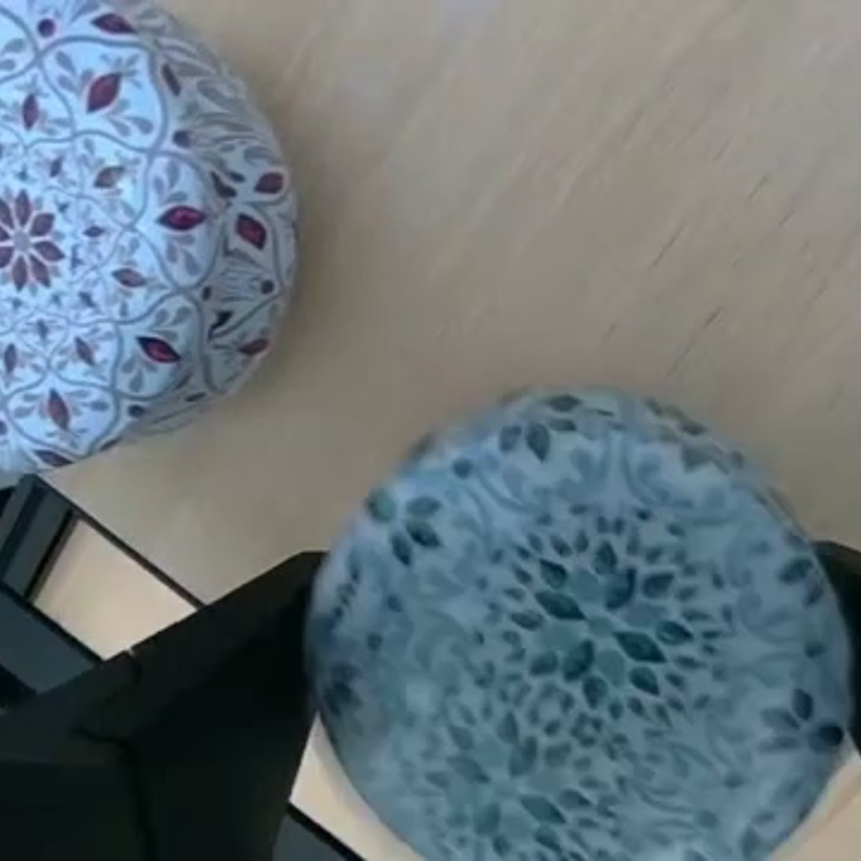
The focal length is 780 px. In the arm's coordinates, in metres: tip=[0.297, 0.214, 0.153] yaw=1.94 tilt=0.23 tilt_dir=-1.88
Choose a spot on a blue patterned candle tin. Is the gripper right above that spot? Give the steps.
Blue patterned candle tin: at (582, 627)
Going straight down, the gripper lands at: (560, 573)
Offset right in the picture: about 0.005 m
Offset up in the picture: about 0.009 m (as if seen from straight overhead; perspective puts the point's pixel below the landing spot)
Picture right, in the arm's axes = (cos(yaw), sin(yaw)) = (cos(1.94), sin(1.94)) = (-0.361, 0.933)
Picture up, in the arm's axes = (-sin(yaw), cos(yaw)) = (-0.933, -0.361)
Move = offset right * picture right + offset up * picture up = 0.005 * (-0.361, 0.933) + 0.009 * (-0.933, -0.361) = (-0.010, 0.001) m
Goal = tip + move = (0.297, 0.214) + (-0.010, 0.001) = (0.287, 0.215) m
Length of the move = sqrt((-0.010)^2 + 0.001^2) = 0.010 m
Lined up (within 0.02 m)? 0.010 < 0.02, so yes
